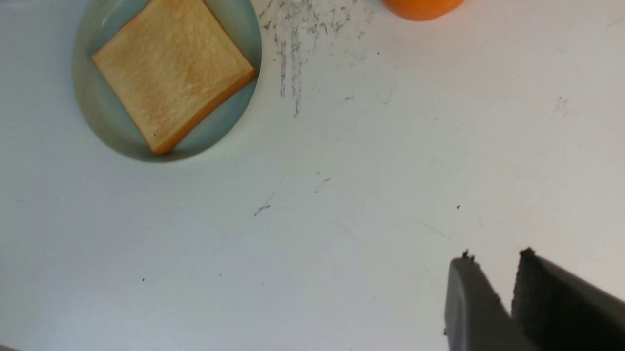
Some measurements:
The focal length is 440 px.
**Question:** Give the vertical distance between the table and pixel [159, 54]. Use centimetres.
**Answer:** Approx. 2.2 centimetres.

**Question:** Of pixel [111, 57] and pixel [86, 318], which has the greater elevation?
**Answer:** Pixel [111, 57].

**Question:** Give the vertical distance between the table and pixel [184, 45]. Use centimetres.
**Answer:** Approx. 2.1 centimetres.

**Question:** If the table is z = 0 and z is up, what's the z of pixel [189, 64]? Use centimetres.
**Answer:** Approx. 2.2 centimetres.

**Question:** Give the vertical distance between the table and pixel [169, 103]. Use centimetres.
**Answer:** Approx. 2.3 centimetres.

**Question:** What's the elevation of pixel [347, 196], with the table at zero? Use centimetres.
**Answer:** Approx. 0.0 centimetres.

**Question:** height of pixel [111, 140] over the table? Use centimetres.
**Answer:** Approx. 1.6 centimetres.

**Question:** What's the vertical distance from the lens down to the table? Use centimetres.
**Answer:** Approx. 36.7 centimetres.

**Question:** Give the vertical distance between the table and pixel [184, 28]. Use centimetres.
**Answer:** Approx. 2.3 centimetres.

